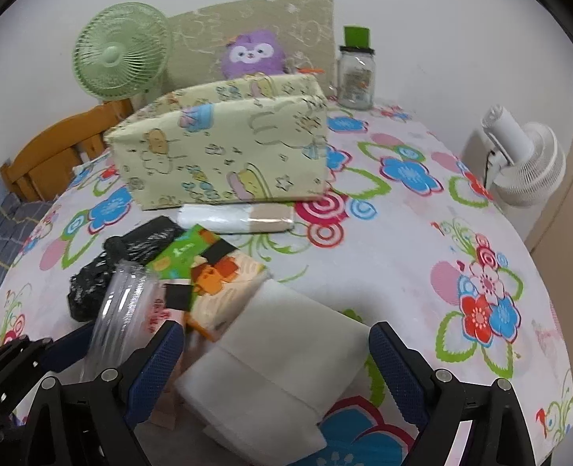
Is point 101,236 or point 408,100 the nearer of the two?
point 101,236

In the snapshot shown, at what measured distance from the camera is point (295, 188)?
0.680ft

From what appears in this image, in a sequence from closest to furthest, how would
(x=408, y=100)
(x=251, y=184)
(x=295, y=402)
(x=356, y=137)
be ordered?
1. (x=295, y=402)
2. (x=251, y=184)
3. (x=356, y=137)
4. (x=408, y=100)

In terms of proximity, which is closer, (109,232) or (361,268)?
(361,268)

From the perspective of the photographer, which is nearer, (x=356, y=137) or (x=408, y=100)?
(x=356, y=137)

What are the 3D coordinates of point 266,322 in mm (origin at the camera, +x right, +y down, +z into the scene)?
(-10, 46, 119)

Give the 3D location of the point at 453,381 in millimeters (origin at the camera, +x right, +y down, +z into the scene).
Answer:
(59, 49, 57)

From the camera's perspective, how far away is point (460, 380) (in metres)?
0.10

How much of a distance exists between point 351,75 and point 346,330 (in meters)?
0.47

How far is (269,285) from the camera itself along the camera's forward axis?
0.452ft

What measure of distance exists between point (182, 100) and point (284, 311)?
0.31 meters

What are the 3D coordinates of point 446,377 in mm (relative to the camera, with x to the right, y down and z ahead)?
(57, 48, 60)

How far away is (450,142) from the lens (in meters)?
0.59

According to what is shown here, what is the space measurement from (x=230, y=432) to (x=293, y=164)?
0.603 feet

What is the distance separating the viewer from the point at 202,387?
95 millimetres

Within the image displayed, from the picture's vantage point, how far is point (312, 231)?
19.6cm

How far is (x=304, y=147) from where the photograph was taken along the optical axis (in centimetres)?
18.1

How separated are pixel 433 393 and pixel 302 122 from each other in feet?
0.58

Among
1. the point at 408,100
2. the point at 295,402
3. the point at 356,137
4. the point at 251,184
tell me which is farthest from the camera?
the point at 408,100

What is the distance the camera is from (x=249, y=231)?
0.627 feet

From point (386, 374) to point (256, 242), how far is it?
135 mm

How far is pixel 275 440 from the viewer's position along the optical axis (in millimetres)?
74

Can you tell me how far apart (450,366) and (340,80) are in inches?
19.74
